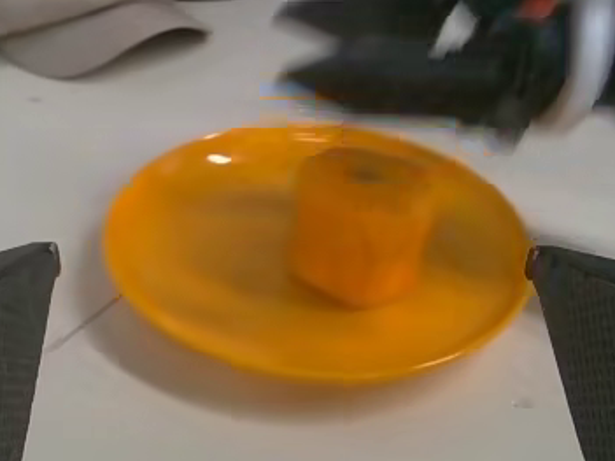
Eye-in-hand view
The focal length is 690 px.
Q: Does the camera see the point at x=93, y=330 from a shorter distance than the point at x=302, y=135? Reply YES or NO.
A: YES
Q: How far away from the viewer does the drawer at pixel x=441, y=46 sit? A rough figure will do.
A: I can't tell, because I don't see any drawer.
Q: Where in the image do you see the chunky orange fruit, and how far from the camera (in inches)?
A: x=363, y=225, 11 inches
